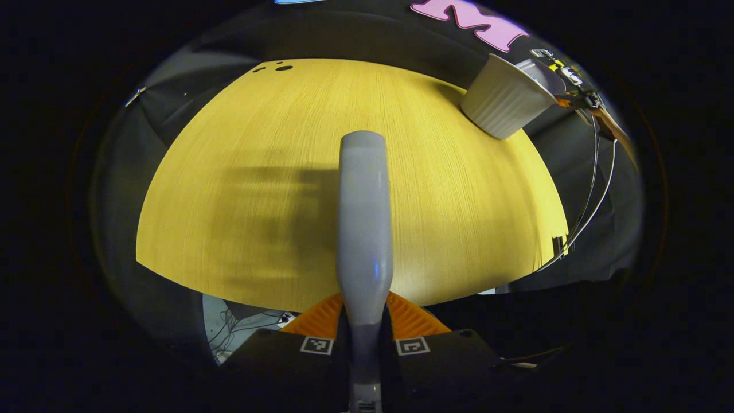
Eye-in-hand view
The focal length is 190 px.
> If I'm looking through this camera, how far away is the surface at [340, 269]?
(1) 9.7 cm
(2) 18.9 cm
1
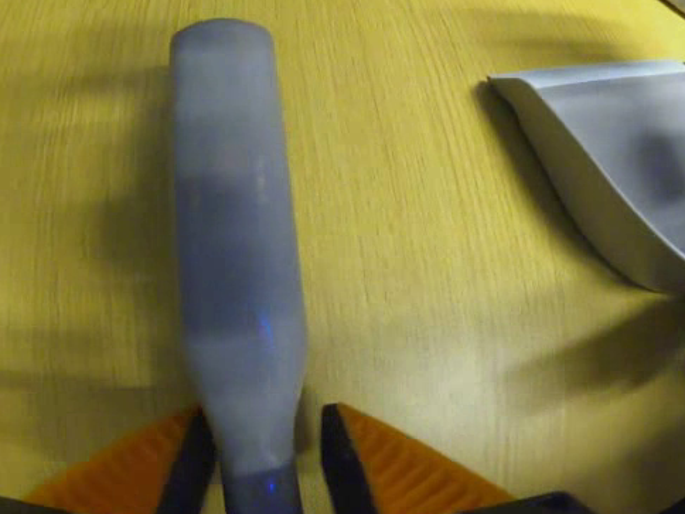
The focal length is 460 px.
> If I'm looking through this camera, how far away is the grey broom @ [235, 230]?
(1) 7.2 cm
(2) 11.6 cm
2
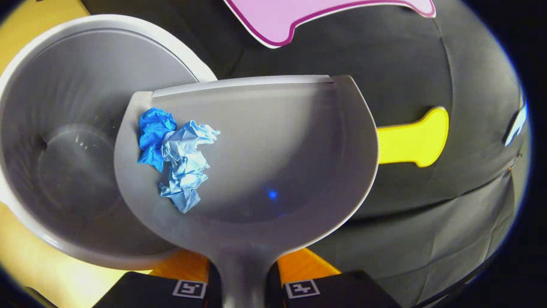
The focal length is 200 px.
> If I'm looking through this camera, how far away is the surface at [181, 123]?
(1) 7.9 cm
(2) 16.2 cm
2
